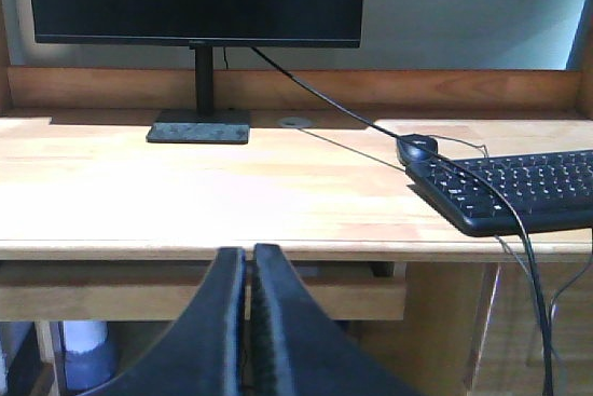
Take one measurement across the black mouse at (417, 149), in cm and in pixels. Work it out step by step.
Physical span ≈ 6.1 cm
Edges: (397, 149), (437, 149)
Span in the image = 437 - 397 = 40 px
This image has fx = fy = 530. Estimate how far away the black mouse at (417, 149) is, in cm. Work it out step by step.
Depth = focal length × physical span / span in the image = 530 × 6.1 / 40 = 80.8 cm
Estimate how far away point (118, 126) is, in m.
0.934
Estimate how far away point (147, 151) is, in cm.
83.2
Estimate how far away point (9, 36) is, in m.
1.050
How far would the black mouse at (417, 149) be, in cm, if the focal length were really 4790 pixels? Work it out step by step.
Depth = focal length × physical span / span in the image = 4790 × 6.1 / 40 = 730.5 cm
